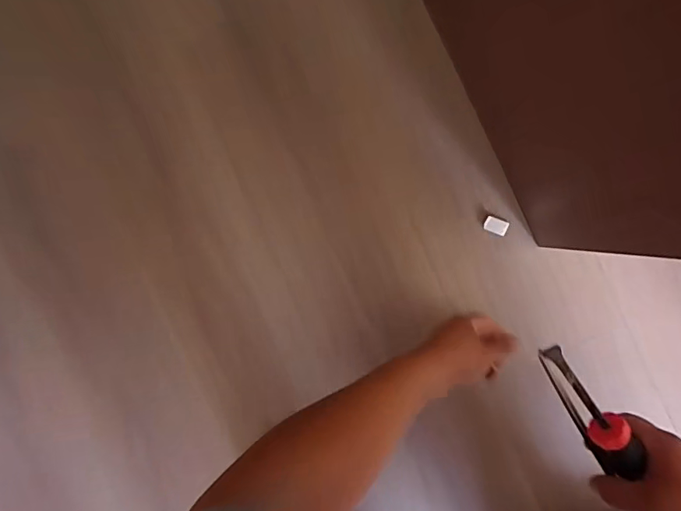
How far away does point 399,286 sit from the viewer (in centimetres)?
65.2

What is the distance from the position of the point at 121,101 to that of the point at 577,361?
743 mm

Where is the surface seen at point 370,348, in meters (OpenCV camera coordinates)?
(0.042, 0.131, 0.653)

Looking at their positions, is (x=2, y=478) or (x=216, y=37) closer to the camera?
(x=216, y=37)

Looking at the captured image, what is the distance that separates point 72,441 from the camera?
0.74m

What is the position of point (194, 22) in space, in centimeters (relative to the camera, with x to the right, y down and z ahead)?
(-20.8, -33.2, 65.8)

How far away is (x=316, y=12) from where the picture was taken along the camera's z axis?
0.67 m

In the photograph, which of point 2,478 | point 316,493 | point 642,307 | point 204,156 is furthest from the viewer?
point 2,478

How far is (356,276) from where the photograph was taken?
66.1 centimetres

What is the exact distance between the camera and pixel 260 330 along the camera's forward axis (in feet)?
2.24

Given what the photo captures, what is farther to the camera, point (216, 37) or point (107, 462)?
point (107, 462)

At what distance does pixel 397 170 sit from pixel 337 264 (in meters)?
0.16

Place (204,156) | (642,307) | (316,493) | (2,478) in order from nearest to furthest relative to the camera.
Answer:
(316,493), (642,307), (204,156), (2,478)

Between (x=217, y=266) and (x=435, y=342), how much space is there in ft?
1.16

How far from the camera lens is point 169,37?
2.192ft

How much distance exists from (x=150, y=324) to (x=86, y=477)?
0.890ft

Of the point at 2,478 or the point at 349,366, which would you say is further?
the point at 2,478

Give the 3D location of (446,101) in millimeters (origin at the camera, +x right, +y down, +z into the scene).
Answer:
(143, -209, 628)

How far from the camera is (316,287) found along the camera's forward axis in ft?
2.20

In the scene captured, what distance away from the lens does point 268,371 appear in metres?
0.68

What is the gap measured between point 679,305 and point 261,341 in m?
0.56

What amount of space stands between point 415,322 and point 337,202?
20.2cm

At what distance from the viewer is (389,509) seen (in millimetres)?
663
